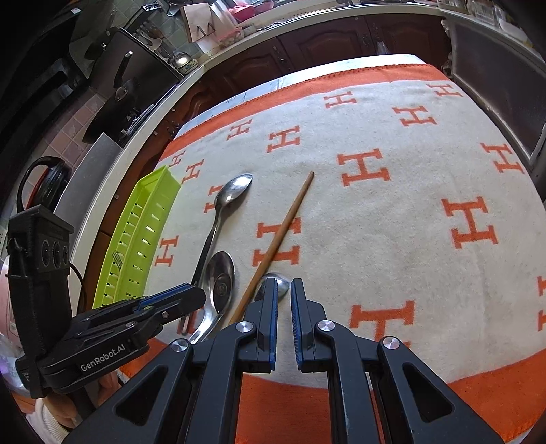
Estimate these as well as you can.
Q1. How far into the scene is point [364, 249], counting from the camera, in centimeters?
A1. 15.2

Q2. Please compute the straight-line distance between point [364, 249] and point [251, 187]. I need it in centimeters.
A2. 14.7

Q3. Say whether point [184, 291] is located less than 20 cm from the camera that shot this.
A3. yes

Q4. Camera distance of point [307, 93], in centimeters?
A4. 29.7

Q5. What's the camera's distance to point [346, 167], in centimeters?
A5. 19.3

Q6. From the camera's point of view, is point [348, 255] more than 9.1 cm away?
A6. yes

